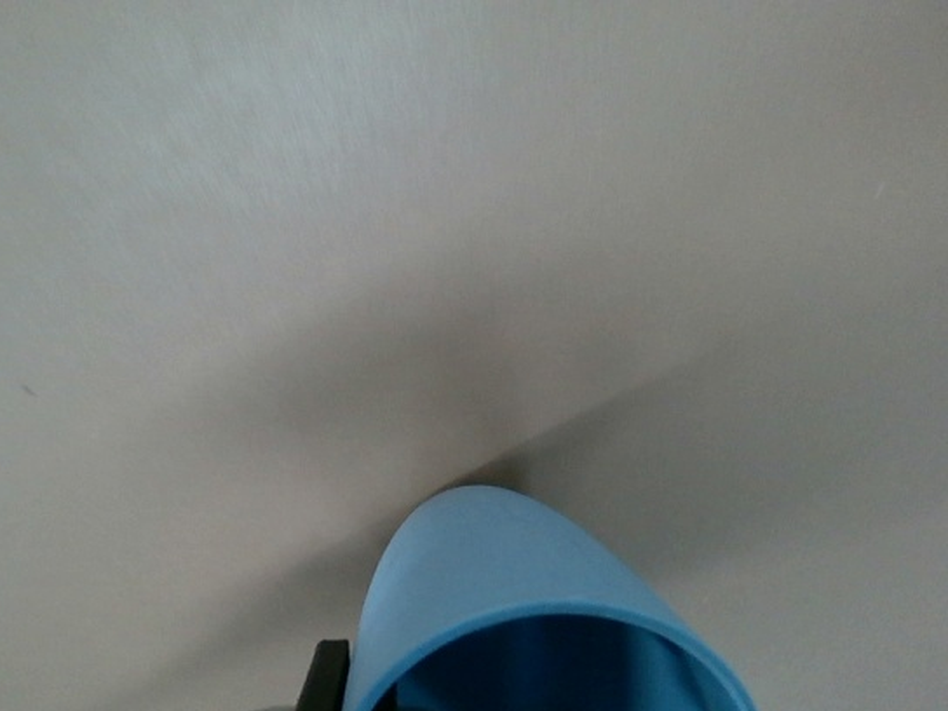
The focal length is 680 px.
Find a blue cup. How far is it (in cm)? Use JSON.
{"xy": [589, 678], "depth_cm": 18.8}
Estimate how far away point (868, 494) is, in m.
0.21
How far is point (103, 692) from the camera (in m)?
0.23
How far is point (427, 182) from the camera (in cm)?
18.3
